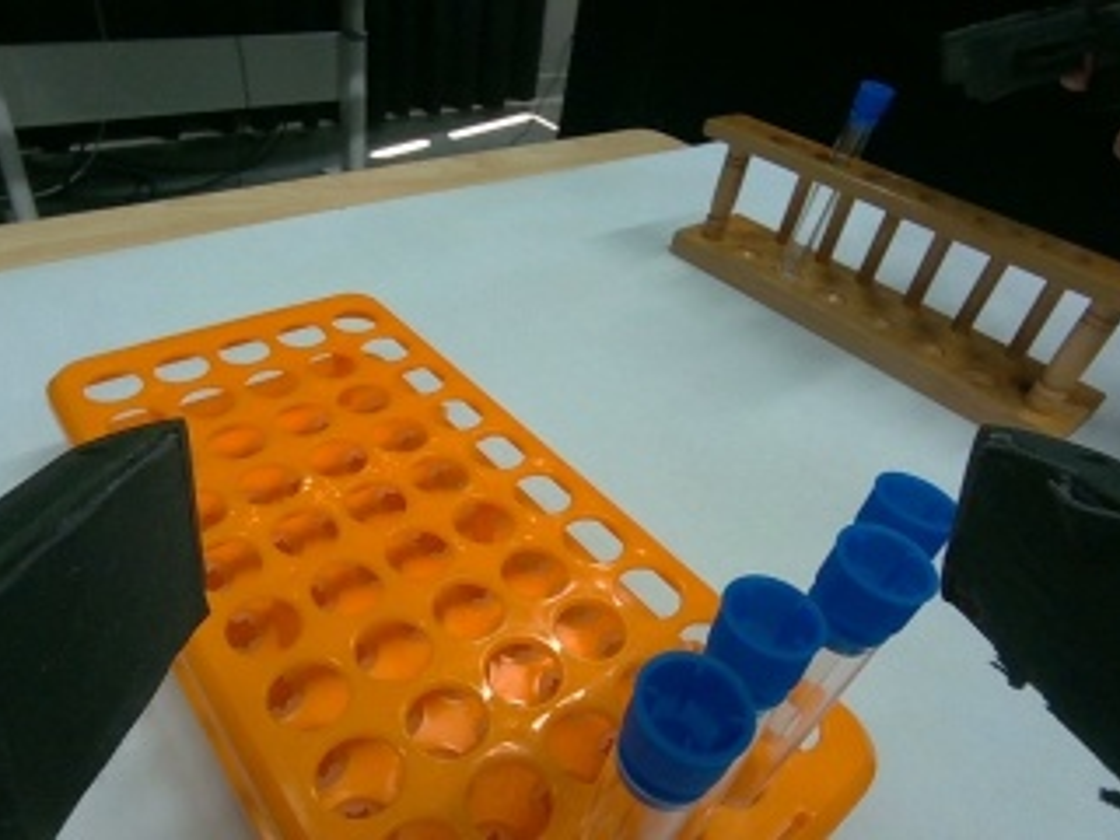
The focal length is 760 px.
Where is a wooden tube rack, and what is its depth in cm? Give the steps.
Position in the image: (978, 372)
Opposite edges: (712, 209), (1093, 359)
Size in pixels = √((1093 − 712)² + (359 − 209)²) = 409 px
Real size ≈ 21.7 cm
Depth = focal length × real size ÷ size in pixels = 760 × 21.7 ÷ 409 = 40.3 cm
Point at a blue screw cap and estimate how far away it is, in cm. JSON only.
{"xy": [873, 586], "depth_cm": 12.0}
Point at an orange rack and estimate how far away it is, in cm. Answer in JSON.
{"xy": [446, 600], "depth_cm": 19.9}
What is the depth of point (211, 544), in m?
0.20
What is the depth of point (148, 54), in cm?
154.2
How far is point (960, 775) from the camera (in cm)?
22.9
